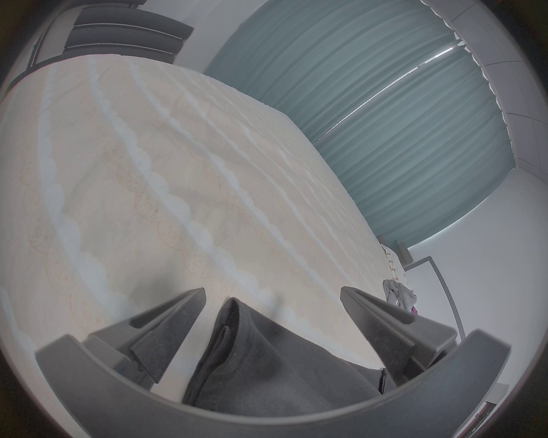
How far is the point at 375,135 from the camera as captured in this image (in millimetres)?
1117

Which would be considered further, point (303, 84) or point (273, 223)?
point (303, 84)

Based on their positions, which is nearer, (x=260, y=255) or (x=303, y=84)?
(x=260, y=255)

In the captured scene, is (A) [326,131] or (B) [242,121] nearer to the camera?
(B) [242,121]

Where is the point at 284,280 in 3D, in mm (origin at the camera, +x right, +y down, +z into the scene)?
(12, 69, 158)

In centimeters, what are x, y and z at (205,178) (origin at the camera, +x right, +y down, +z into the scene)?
(-7.2, -4.3, 14.6)

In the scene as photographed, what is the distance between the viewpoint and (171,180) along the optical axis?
4.52 inches

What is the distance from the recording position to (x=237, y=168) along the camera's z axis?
0.641 ft

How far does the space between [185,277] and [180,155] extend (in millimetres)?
121

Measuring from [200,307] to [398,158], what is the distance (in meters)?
1.77

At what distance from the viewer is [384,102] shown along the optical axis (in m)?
0.93

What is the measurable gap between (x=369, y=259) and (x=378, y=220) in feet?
4.22

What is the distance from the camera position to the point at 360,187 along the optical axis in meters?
1.40

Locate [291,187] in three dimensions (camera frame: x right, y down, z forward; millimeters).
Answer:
(37, -64, 296)

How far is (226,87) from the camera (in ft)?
1.32

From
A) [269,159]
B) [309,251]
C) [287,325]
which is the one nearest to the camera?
[287,325]

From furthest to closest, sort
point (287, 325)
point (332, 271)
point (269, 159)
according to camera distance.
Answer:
point (269, 159) > point (332, 271) > point (287, 325)

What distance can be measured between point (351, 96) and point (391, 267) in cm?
159.2

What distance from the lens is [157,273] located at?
3.07 inches

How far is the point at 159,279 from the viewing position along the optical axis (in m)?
0.08

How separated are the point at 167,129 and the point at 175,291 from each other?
6.83 inches

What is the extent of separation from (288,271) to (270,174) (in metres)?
0.17

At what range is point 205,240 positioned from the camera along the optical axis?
0.380ft
